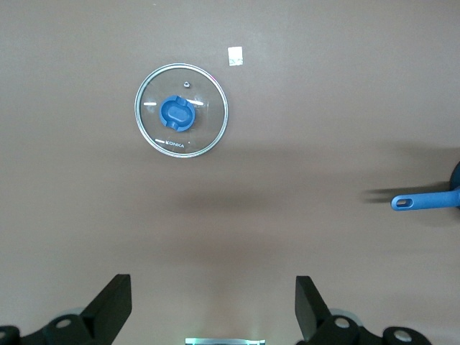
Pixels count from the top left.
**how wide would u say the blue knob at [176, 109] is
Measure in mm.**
60 millimetres.

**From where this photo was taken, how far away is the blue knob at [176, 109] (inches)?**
19 inches.

